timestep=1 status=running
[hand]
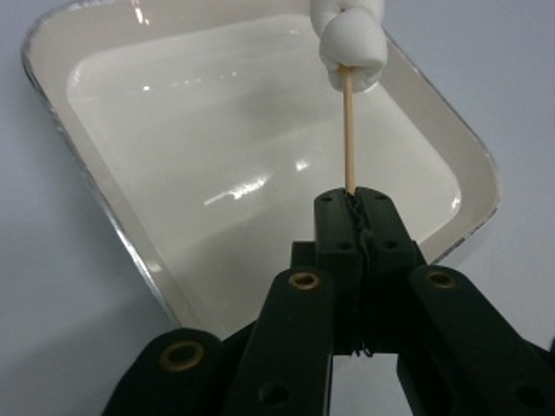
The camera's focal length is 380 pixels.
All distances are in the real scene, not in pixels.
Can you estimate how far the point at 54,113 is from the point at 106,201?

~3.4 centimeters

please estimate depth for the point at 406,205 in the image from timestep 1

~16.1 centimeters

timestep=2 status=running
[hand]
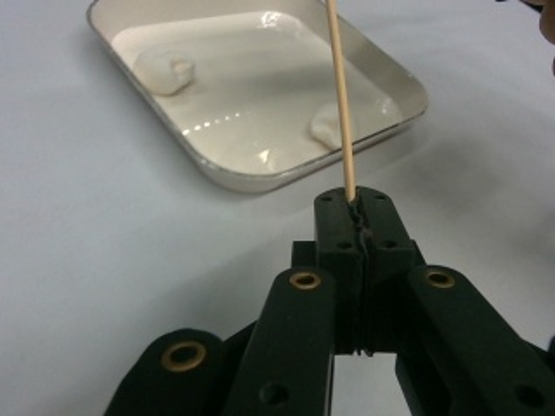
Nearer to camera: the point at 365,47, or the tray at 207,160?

the tray at 207,160

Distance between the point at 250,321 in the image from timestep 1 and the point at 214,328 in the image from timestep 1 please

~1.2 centimeters

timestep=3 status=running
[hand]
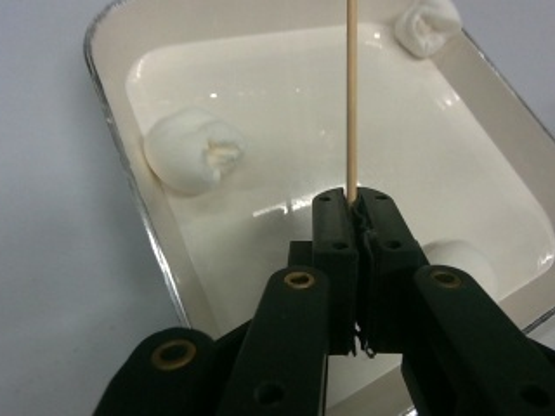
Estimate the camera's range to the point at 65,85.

~13.4 centimeters

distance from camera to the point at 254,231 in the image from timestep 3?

~11.9 centimeters

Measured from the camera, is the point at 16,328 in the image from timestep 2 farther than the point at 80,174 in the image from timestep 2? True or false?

false

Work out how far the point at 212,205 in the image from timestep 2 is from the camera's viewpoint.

~16.5 centimeters

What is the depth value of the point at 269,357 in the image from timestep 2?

~5.5 centimeters

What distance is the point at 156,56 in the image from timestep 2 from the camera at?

~18.8 centimeters

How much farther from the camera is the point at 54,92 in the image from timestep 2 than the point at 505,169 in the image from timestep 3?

3.9 centimeters

